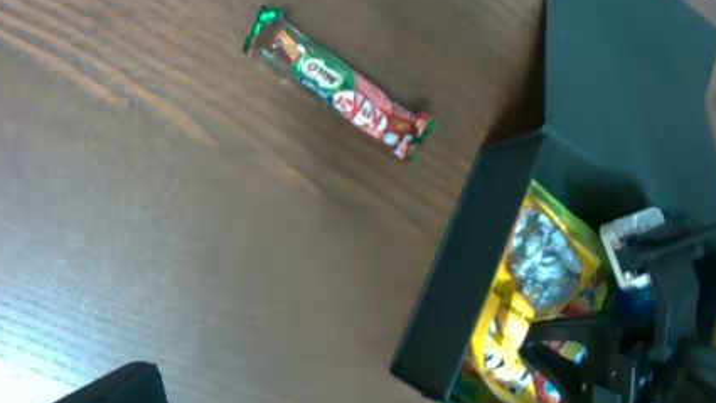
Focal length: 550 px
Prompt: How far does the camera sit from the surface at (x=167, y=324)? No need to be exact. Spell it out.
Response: three hundred forty-five millimetres

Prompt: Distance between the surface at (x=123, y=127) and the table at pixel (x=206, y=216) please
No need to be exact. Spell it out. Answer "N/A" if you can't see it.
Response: seventy-two millimetres

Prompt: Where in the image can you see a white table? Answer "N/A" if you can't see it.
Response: N/A

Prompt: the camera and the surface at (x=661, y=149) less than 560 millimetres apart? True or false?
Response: true

